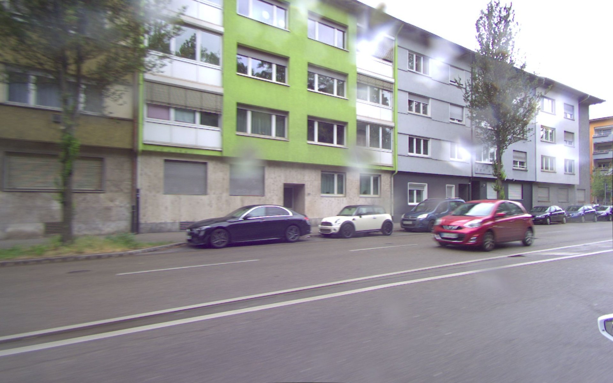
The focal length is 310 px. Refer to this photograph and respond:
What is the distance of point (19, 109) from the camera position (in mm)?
11152

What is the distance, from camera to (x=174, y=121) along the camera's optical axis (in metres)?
14.0

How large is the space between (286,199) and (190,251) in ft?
29.7

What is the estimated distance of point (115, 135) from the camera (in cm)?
1269

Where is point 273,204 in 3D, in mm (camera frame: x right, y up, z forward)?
(-1881, -538, 16823)

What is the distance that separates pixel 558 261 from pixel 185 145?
546 inches

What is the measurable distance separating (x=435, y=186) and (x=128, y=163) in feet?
67.0

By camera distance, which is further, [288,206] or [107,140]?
[288,206]

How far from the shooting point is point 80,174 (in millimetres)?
12472

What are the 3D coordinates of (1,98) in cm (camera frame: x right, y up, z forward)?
(-1074, 319, 1097)

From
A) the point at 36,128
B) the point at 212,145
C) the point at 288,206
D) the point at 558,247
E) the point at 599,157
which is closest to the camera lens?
the point at 558,247

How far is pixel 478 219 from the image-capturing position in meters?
9.85

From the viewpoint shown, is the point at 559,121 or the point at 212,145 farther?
the point at 559,121

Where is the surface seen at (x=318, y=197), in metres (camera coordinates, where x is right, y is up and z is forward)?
(0.54, -0.22, 18.37)

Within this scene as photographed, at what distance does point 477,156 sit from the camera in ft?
96.1

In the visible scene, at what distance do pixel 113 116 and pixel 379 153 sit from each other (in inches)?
591

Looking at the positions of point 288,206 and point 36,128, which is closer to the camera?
point 36,128

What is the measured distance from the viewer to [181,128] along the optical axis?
14.1m

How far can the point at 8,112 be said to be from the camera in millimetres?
10986

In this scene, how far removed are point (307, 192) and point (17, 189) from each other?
40.8 feet

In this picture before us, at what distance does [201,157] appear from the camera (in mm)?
14813

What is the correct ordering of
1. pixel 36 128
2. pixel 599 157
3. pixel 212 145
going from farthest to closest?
pixel 599 157, pixel 212 145, pixel 36 128

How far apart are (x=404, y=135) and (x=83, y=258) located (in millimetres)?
19520
